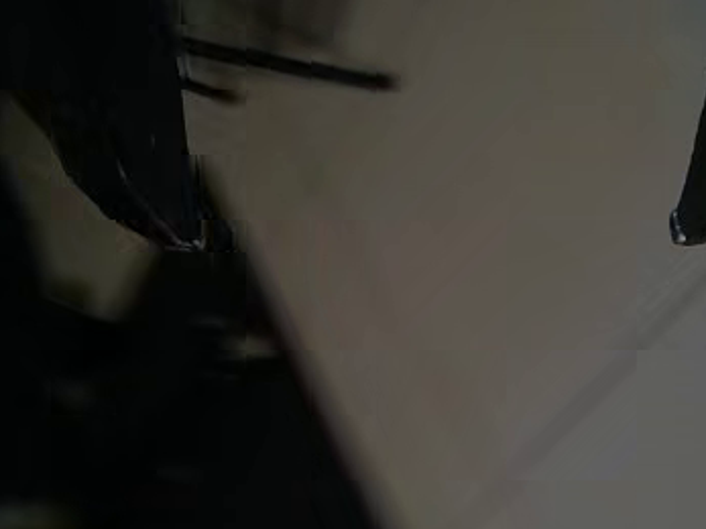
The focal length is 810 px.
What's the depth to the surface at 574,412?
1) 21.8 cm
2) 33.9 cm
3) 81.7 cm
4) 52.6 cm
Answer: 3
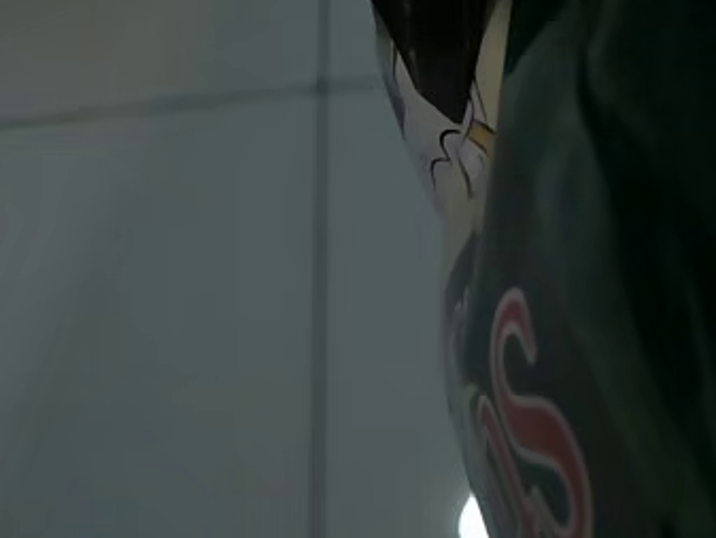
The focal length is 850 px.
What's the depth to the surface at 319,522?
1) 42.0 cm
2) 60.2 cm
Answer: 2
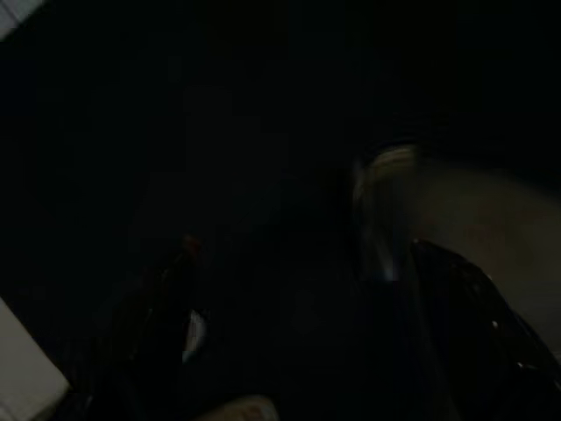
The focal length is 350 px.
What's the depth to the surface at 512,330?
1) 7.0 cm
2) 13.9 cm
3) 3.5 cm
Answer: 1
